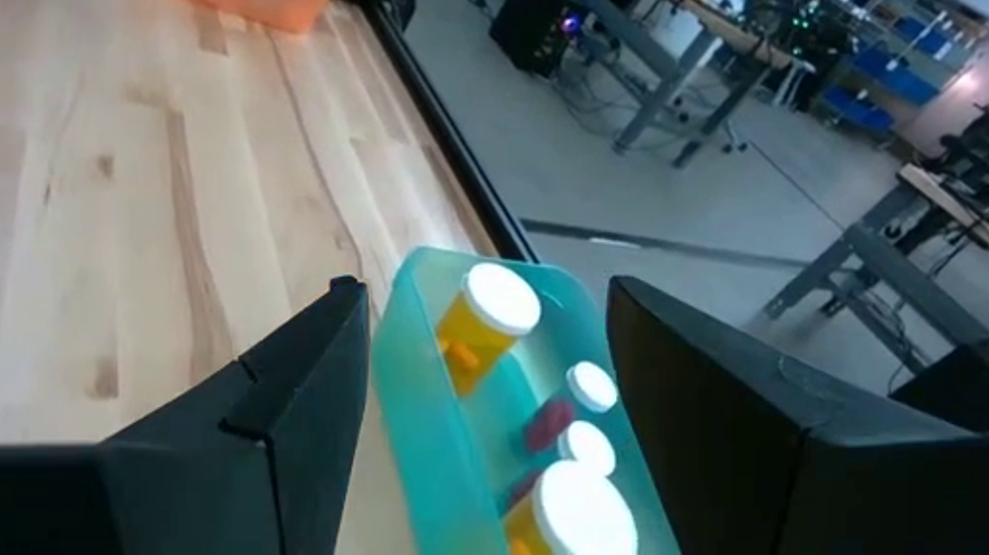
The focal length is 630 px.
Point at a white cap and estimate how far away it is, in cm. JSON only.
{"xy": [500, 296], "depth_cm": 33.6}
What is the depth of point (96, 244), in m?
0.315
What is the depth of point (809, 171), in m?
4.625
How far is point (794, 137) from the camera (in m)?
5.098
